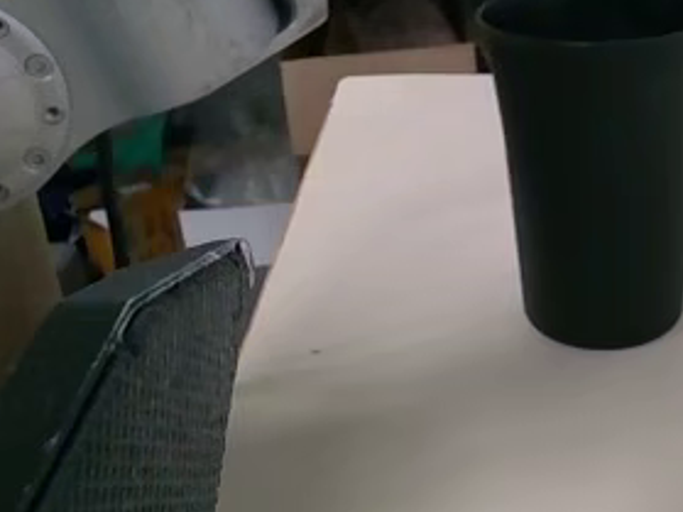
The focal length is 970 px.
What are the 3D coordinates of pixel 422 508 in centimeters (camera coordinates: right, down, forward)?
(2.3, 7.0, 27.2)

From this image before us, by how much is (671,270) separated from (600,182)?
0.161 ft

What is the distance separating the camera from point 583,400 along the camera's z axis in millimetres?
304

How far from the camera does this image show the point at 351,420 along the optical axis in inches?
12.39

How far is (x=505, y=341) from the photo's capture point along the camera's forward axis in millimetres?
340

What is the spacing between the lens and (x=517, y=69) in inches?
10.86

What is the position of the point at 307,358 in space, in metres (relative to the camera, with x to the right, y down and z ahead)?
(-0.011, 0.036, 0.349)

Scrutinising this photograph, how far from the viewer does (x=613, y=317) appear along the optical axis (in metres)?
0.318

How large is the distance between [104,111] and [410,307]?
0.174m

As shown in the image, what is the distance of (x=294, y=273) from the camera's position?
1.339ft

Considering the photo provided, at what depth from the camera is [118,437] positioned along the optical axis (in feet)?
0.235

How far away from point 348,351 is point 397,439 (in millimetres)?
55

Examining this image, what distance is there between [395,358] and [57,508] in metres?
0.280

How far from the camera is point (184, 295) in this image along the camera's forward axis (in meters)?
0.087

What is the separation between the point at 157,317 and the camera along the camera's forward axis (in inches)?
3.19

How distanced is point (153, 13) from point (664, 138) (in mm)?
160

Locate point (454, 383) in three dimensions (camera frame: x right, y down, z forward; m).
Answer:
(0.038, 0.043, 0.324)
